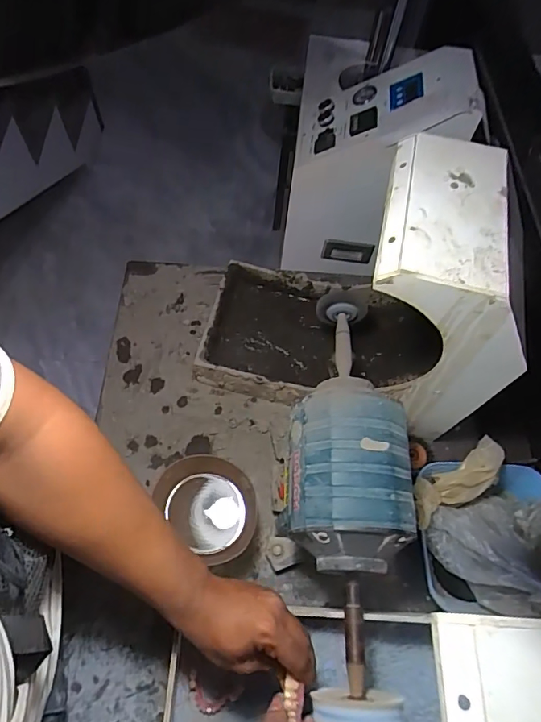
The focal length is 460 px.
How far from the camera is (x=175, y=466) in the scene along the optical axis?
21.84 inches

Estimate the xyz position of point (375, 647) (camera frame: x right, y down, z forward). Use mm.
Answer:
(122, 333, 536)

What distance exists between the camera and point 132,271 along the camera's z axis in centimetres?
75.9

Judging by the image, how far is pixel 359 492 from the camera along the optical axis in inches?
17.56

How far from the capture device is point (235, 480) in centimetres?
55.7

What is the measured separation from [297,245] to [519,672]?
33.94 inches

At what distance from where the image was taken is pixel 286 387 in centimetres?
63.8

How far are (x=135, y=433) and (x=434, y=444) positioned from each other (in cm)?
42.6

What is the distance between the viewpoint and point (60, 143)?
1499 mm

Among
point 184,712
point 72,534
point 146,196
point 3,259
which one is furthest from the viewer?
point 146,196

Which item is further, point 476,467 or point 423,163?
point 476,467

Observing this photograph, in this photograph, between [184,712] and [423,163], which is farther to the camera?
[184,712]

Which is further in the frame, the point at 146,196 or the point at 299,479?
the point at 146,196

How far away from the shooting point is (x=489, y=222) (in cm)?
41.8

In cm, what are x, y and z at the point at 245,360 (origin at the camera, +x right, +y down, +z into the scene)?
(-3.9, -0.1, 70.2)

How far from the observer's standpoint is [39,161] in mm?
1411

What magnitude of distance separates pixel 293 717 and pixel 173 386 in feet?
1.391

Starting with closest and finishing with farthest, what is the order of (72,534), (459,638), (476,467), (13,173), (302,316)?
(459,638), (72,534), (476,467), (302,316), (13,173)

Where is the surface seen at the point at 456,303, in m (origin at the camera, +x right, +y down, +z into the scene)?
(0.162, -0.050, 0.403)

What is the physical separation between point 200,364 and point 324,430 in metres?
0.227

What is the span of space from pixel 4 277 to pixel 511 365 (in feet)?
5.249

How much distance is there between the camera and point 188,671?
511 mm

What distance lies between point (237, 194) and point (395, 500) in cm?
154.4
